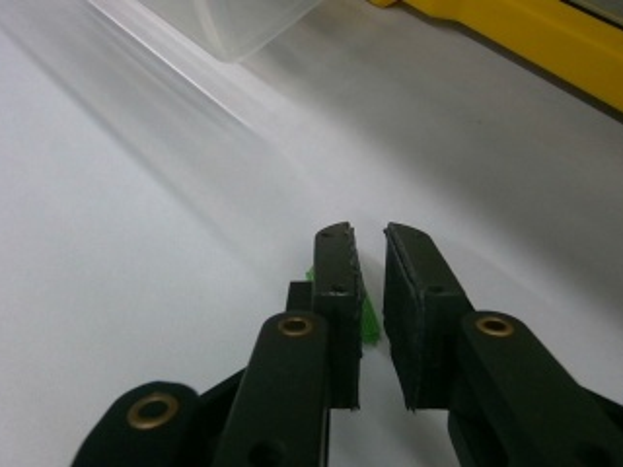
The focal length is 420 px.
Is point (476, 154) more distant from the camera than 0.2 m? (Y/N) N
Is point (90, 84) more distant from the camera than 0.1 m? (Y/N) Y
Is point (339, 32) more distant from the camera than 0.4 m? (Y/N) N
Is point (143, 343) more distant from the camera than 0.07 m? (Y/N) Y
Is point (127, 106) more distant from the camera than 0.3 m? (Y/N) N
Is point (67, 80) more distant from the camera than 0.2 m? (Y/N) N
